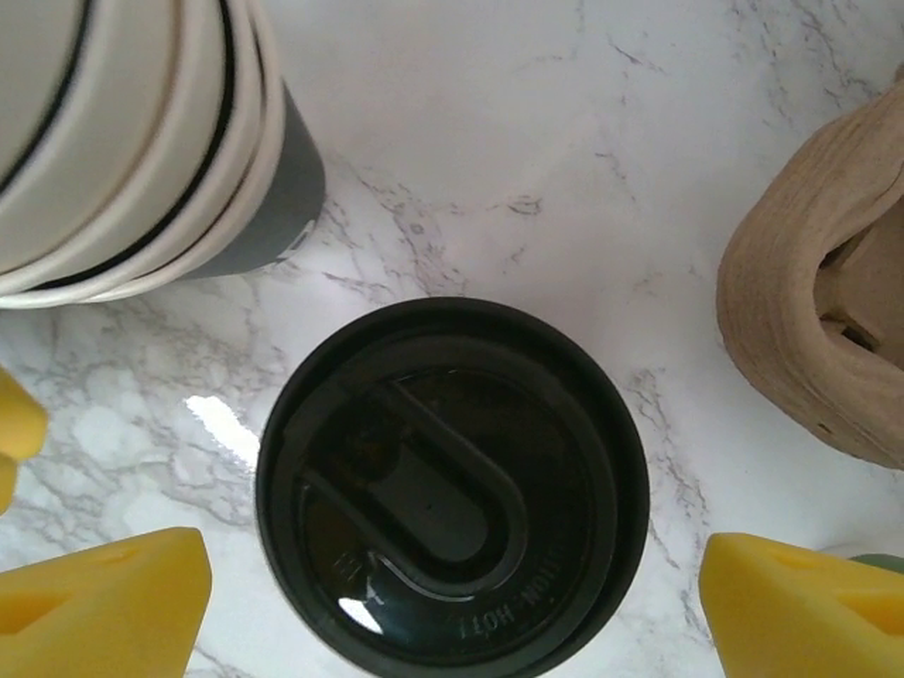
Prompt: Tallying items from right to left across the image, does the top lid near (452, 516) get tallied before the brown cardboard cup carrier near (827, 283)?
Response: No.

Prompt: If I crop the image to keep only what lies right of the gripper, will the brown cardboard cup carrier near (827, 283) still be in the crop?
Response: Yes.

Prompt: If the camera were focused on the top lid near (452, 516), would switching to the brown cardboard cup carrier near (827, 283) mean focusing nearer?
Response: No.

